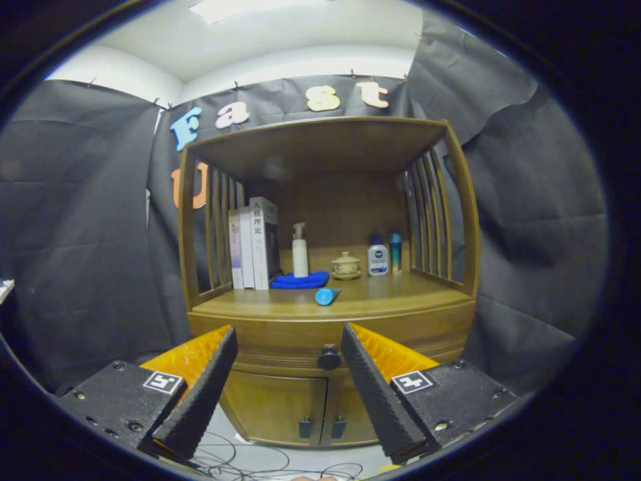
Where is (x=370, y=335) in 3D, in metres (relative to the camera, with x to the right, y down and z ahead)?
(0.037, 0.076, 0.135)

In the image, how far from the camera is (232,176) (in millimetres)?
624

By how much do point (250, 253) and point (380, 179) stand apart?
1.776 ft

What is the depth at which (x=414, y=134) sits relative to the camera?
0.433 m

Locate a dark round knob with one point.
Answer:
(328,359)

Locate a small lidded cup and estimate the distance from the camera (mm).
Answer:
(346, 265), 670 mm

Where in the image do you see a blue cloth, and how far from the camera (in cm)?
(299,280), 62.2 cm

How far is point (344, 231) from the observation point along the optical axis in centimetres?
74.8

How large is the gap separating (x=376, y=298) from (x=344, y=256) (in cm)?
27.0

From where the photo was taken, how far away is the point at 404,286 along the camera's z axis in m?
0.528

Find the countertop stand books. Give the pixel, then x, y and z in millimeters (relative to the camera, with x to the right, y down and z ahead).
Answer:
(255, 243), at (-190, 10, 610)

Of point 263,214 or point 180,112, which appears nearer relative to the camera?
point 263,214

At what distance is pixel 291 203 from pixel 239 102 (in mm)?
832

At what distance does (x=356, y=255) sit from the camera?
74.3 centimetres

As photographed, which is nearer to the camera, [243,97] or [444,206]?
[444,206]

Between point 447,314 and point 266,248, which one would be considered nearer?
point 447,314

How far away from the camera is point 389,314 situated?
36.5cm

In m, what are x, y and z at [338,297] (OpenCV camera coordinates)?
(0.045, 0.151, 0.482)

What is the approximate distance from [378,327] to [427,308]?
0.349ft

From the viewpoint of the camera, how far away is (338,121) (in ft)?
1.263

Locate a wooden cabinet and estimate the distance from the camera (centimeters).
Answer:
(327, 314), 38.0 centimeters

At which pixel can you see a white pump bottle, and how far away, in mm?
(300, 252), 679 mm

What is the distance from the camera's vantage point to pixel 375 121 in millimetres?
383
